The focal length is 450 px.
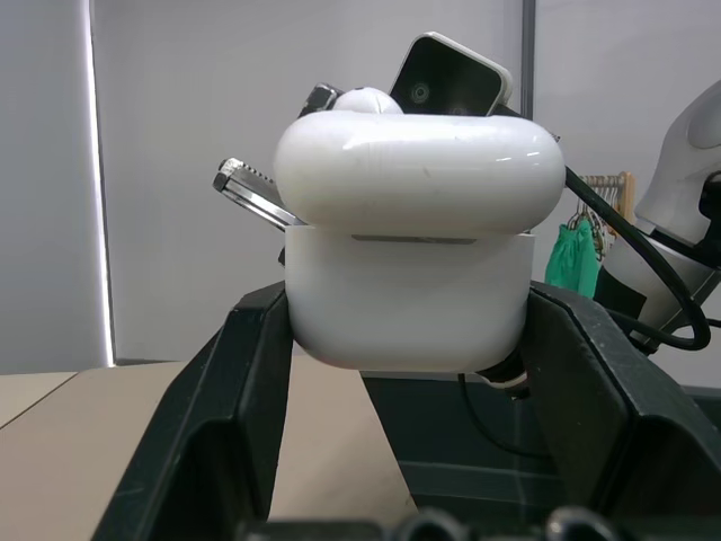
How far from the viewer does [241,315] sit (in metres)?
0.08

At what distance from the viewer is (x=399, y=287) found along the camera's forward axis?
87 mm

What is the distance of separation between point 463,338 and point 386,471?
32.2 cm

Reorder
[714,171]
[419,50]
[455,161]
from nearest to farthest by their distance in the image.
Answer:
[455,161] → [419,50] → [714,171]

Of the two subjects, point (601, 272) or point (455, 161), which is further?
point (601, 272)

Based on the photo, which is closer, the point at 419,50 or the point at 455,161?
the point at 455,161

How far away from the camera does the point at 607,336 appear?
0.228 ft

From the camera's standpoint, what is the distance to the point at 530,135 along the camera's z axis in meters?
0.07

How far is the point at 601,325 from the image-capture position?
7.3 cm

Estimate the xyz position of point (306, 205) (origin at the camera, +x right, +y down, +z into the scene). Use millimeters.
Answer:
(-9, -11, 76)

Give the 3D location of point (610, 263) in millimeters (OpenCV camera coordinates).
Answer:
(170, -6, 297)

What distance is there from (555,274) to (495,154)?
107.8 centimetres

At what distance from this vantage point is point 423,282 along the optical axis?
0.283 ft

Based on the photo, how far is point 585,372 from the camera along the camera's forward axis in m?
0.07

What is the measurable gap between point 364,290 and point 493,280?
2.5 cm

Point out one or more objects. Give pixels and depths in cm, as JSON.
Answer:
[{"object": "open white case", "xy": [412, 265], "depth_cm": 8.5}]

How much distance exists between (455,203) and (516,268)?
0.070ft

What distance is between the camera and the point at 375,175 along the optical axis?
0.07 meters
